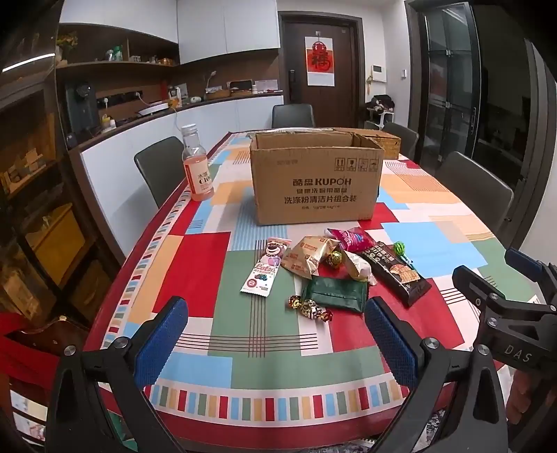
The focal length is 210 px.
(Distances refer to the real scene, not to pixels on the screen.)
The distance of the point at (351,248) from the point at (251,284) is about 6.5 in.
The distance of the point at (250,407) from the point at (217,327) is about 4.4 in.
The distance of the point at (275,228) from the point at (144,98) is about 82.9 in.
